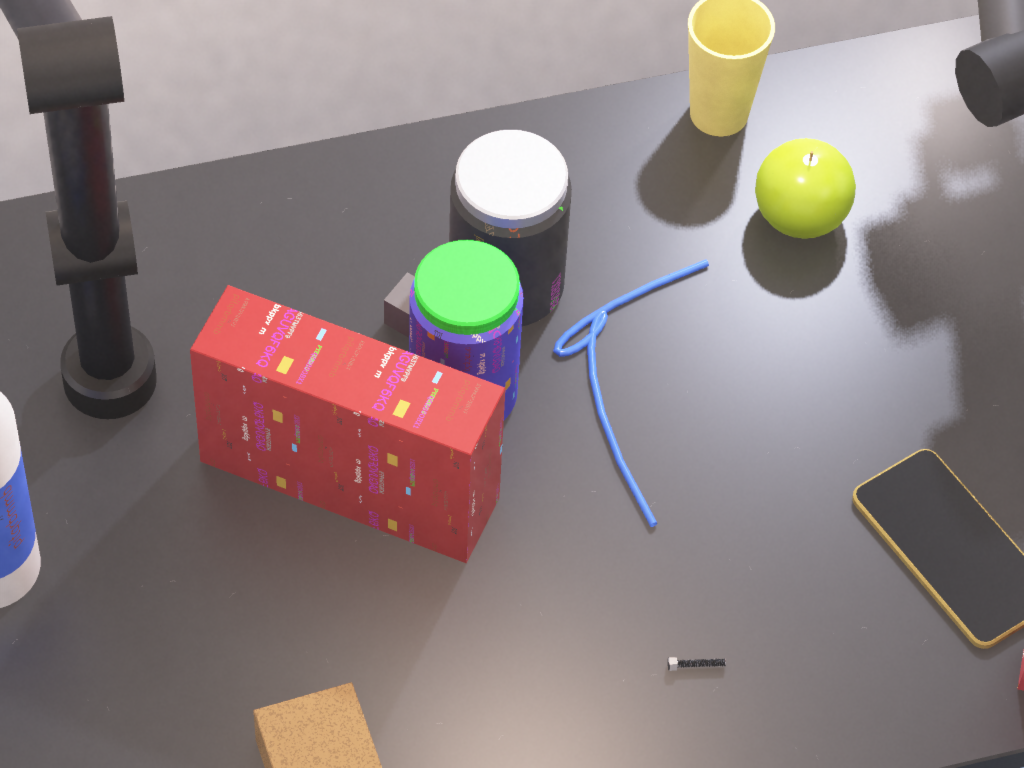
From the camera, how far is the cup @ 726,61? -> Around 8.0 ft.
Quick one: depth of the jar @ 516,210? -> Around 7.6 ft.
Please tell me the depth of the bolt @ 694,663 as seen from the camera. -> Around 7.4 ft.
